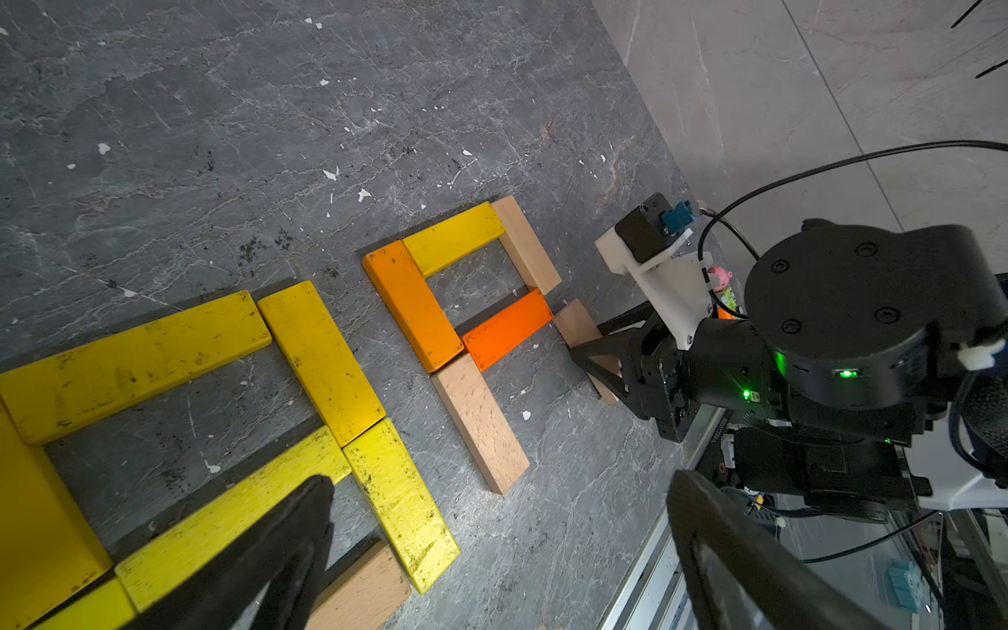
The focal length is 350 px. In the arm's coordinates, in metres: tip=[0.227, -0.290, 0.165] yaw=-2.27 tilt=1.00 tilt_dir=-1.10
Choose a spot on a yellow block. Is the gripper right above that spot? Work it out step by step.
Yellow block: at (386, 473)
Going straight down, the gripper lands at: (379, 484)
Gap right in the image: about 0.003 m
Gap up in the image: about 0.005 m
Image right, in the arm's axes = (cos(yaw), sin(yaw)) = (cos(-2.27), sin(-2.27)) = (-0.644, -0.765)
Image up, in the arm's axes = (-sin(yaw), cos(yaw)) = (0.765, -0.644)
Move = gap right * image right + gap up * image up = 0.003 * (-0.644, -0.765) + 0.005 * (0.765, -0.644) = (0.002, -0.006) m
Goal = tip + move = (0.227, -0.290) + (0.002, -0.006) = (0.229, -0.296) m
Distance to move = sqrt(0.002^2 + (-0.006)^2) = 0.006 m
Lined up (within 0.02 m)? 0.006 < 0.02, so yes
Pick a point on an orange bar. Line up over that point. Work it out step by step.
Orange bar: at (495, 337)
Going straight down, the gripper lands at: (379, 484)
Gap right in the image: about 0.073 m
Gap up in the image: about 0.094 m
Image right, in the arm's axes = (cos(yaw), sin(yaw)) = (cos(-2.27), sin(-2.27)) = (-0.644, -0.765)
Image up, in the arm's axes = (-sin(yaw), cos(yaw)) = (0.765, -0.644)
Move = gap right * image right + gap up * image up = 0.073 * (-0.644, -0.765) + 0.094 * (0.765, -0.644) = (0.025, -0.116) m
Goal = tip + move = (0.227, -0.290) + (0.025, -0.116) = (0.252, -0.406) m
Distance to move = sqrt(0.025^2 + (-0.116)^2) = 0.119 m
Already lined up (within 0.02 m)? 0.119 >= 0.02, so no
